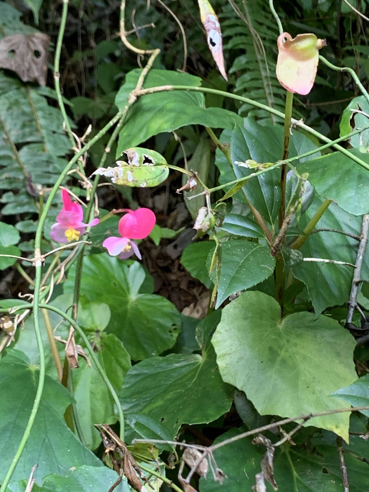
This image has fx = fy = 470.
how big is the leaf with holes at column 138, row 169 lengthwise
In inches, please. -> About 1.3 in.
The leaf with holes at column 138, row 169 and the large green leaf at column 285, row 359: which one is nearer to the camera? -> The leaf with holes.
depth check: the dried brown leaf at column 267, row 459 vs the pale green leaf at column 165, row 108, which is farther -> The pale green leaf.
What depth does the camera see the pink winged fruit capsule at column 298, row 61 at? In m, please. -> About 0.186 m.
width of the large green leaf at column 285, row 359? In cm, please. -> About 5.5 cm.
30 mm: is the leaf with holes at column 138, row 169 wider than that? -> No.
